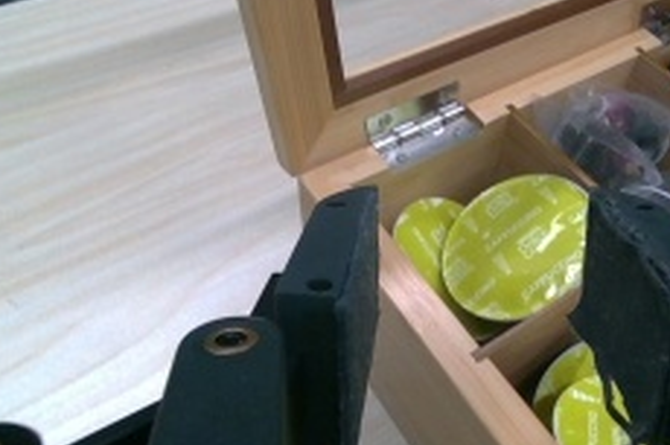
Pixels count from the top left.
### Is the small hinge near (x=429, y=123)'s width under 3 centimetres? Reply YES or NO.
YES

